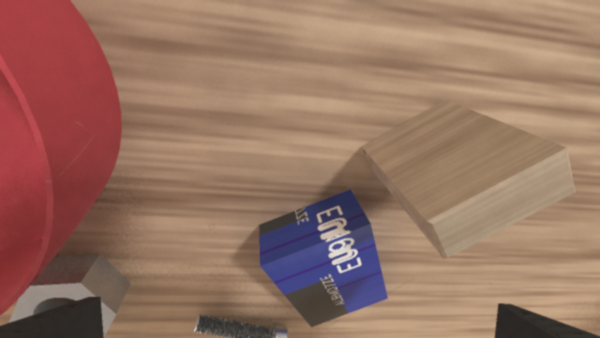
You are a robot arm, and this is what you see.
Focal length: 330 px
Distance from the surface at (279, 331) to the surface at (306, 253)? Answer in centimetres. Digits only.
6.0
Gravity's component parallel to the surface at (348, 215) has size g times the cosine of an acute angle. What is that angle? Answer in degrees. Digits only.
0
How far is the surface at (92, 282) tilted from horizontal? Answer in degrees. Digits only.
90
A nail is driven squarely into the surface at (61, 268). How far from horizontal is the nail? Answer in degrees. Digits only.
0
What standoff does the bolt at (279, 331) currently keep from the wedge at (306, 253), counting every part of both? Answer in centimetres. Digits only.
0.9
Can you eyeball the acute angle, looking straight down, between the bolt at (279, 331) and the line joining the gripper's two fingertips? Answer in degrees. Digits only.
22
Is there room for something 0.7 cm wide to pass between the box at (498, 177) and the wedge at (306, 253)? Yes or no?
yes
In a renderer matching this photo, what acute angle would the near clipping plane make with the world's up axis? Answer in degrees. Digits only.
65
